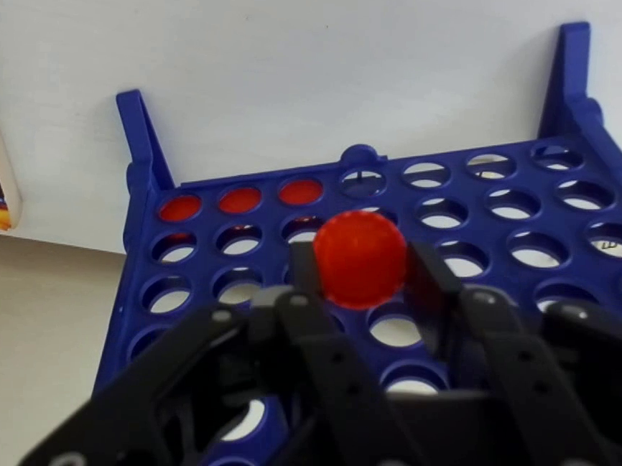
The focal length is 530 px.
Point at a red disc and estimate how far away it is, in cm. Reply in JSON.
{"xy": [360, 257], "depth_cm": 17.0}
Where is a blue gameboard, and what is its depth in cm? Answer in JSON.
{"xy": [488, 233], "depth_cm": 25.1}
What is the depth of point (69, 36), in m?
0.30
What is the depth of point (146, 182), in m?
0.32
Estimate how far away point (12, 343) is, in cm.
39.4
